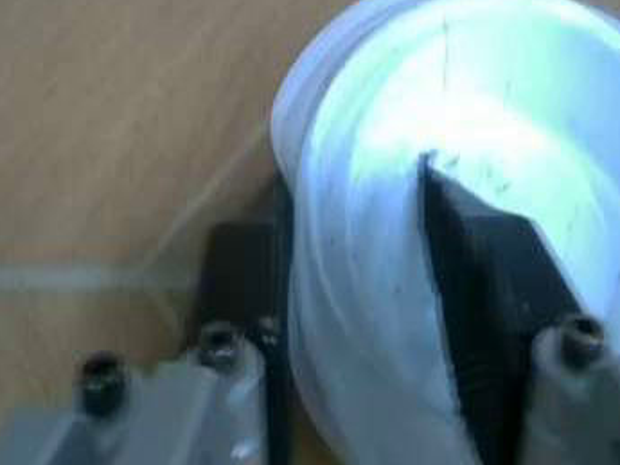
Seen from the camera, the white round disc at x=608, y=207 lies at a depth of 14.6 centimetres.
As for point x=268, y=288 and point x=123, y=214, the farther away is point x=123, y=214.
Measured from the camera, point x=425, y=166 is 14.2 centimetres away.
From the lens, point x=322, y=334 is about 13.6 centimetres away.
